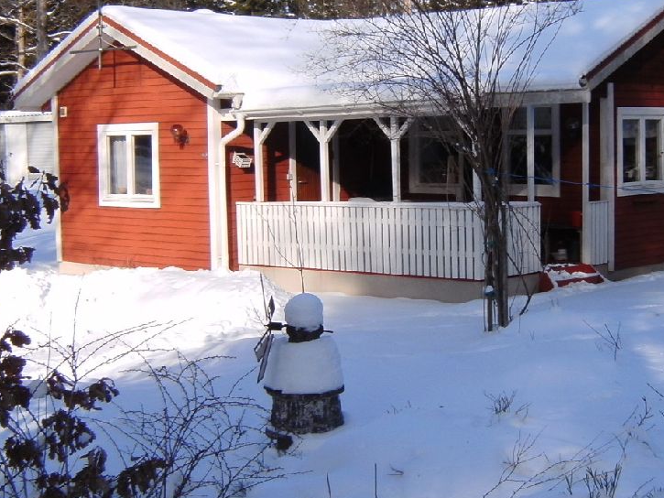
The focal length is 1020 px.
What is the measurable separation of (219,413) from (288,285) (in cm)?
780

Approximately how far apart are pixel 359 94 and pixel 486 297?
418 centimetres

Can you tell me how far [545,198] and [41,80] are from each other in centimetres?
896

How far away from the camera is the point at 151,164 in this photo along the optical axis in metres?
16.9

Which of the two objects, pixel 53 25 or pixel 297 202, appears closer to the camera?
pixel 297 202

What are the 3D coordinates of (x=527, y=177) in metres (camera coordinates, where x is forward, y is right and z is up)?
(13.67, 2.63, 0.97)

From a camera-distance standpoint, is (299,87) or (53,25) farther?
(53,25)

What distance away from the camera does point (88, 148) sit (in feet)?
58.5

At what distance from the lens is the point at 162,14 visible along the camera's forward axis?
1784 cm

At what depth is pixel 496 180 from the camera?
32.7 feet

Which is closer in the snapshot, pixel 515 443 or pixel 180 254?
pixel 515 443

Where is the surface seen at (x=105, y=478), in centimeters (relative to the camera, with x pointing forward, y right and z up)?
(475, -104, -105)

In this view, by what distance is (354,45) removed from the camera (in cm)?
1401

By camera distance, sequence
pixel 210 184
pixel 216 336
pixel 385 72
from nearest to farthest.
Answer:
1. pixel 216 336
2. pixel 385 72
3. pixel 210 184

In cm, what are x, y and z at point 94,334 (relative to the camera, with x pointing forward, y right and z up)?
(1210, -277, -100)

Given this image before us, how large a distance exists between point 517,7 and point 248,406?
26.0ft

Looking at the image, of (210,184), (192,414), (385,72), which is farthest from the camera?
(210,184)

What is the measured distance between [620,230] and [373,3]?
4.79m

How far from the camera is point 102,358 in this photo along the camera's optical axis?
10462mm

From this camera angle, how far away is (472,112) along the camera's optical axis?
32.5 feet

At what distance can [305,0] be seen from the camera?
1254 inches

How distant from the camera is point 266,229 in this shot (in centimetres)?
1505

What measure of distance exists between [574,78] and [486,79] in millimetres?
1030
